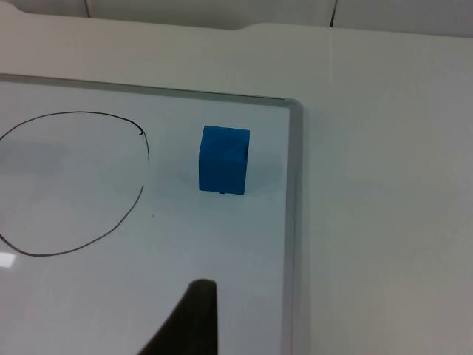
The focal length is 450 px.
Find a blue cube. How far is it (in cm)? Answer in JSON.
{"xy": [224, 146], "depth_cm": 45.2}
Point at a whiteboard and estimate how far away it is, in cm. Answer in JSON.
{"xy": [77, 170], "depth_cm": 49.6}
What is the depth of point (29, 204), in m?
0.464
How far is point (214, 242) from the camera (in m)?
0.438
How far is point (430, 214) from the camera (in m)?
0.473
